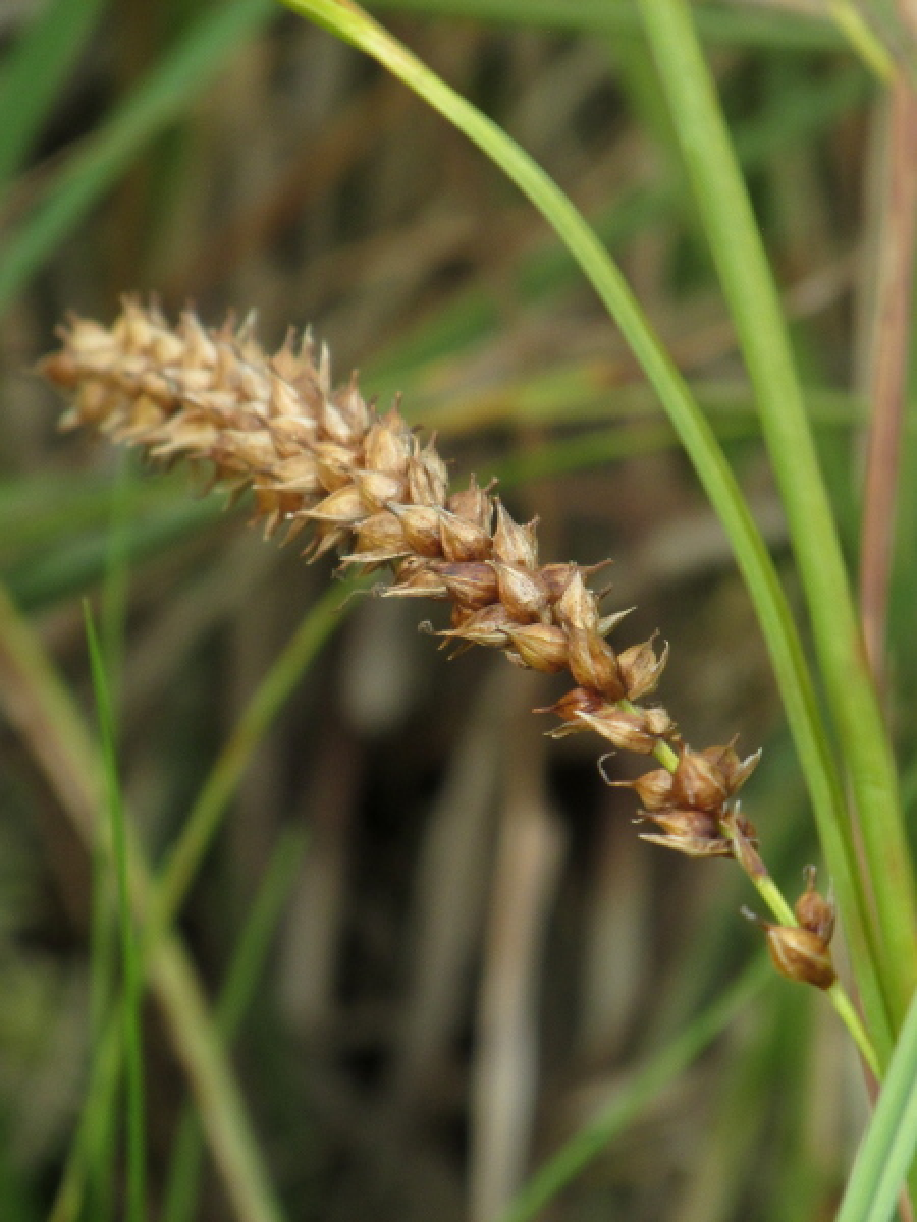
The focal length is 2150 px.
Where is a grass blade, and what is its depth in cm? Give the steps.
Location: (634, 1096)
Endpoints: (500, 1220), (767, 966)
Size in pixels = sqrt((767 - 500)^2 + (1220 - 966)^2) = 369 px
Real size ≈ 2.2 cm
Distance from the camera = focal length * real size / size in pixels = 2150 * 2.2 / 369 = 12.8 cm
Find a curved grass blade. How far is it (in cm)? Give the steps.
Location: (127, 952)
Endpoints: (84, 603), (139, 1220)
Size in pixels = sqrt((139 - 84)^2 + (1220 - 603)^2) = 619 px
Real size ≈ 3.2 cm
Distance from the camera = focal length * real size / size in pixels = 2150 * 3.2 / 619 = 11.1 cm
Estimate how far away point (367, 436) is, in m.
0.092
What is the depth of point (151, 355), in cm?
10.3
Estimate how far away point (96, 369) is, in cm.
10.7
